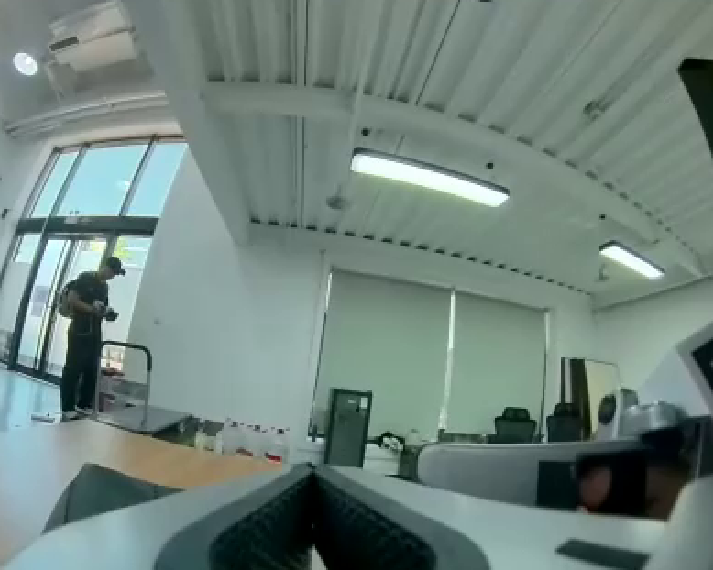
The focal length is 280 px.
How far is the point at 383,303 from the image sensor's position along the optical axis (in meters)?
3.530

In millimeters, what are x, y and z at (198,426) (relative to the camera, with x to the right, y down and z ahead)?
(-1652, 1484, 2367)

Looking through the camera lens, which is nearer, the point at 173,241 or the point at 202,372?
the point at 202,372

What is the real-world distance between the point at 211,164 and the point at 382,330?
2.581 metres

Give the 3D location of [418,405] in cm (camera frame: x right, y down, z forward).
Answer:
(80.6, 146.9, 320.9)

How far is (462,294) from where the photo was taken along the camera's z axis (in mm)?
3798

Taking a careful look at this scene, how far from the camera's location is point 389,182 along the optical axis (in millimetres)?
2524

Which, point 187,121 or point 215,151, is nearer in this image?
point 187,121

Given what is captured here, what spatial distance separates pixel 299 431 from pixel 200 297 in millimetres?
1966

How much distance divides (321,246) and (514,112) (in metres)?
2.420

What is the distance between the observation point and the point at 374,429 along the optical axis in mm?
3006

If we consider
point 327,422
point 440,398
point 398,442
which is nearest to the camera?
point 327,422

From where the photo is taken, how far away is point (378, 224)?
3209 millimetres

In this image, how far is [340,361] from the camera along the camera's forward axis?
3177 mm

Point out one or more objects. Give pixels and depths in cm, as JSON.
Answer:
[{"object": "bag", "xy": [101, 493], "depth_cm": 25.0}]

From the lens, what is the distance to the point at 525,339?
3770 millimetres

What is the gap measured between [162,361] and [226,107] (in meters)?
2.714

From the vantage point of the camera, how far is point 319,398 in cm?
297.7
